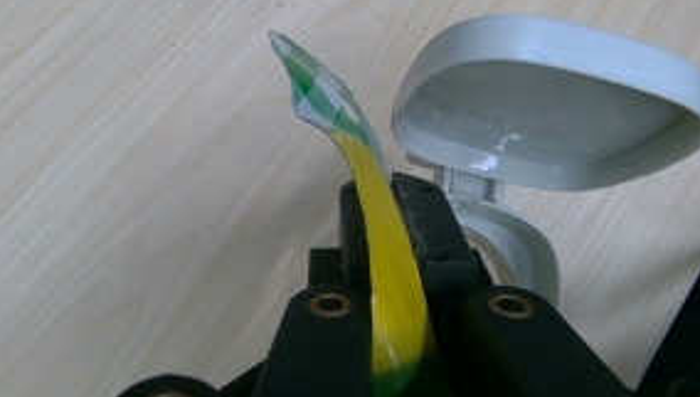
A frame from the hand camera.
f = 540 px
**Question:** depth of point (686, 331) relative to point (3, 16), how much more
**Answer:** 9.6 cm

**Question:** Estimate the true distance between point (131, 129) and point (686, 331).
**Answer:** 37.9 cm

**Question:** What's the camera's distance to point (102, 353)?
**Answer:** 25.7 cm

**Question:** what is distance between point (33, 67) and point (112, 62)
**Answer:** 4.0 cm

